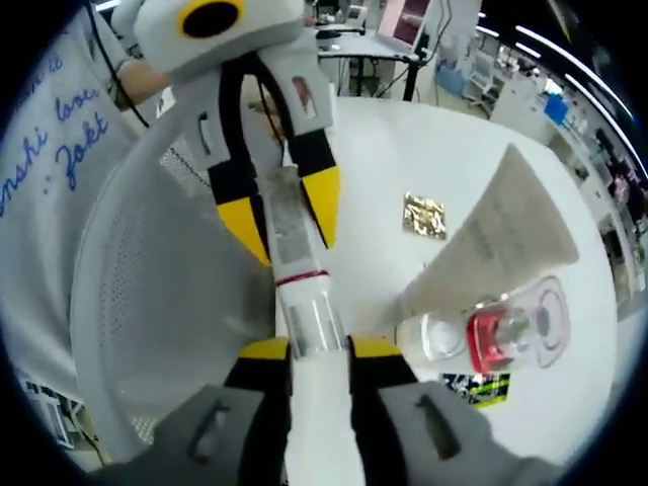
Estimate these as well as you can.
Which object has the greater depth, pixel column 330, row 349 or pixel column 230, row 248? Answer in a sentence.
Of pixel column 330, row 349 and pixel column 230, row 248, the one farther from the camera is pixel column 230, row 248.
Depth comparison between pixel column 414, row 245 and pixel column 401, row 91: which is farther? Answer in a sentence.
Comparing pixel column 401, row 91 and pixel column 414, row 245, the more distant object is pixel column 401, row 91.
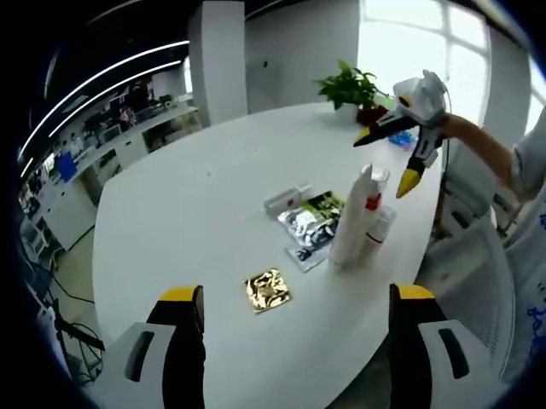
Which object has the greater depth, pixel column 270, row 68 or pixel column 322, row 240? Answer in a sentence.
Of pixel column 270, row 68 and pixel column 322, row 240, the one farther from the camera is pixel column 270, row 68.
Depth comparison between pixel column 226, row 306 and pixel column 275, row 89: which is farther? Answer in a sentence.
Comparing pixel column 275, row 89 and pixel column 226, row 306, the more distant object is pixel column 275, row 89.
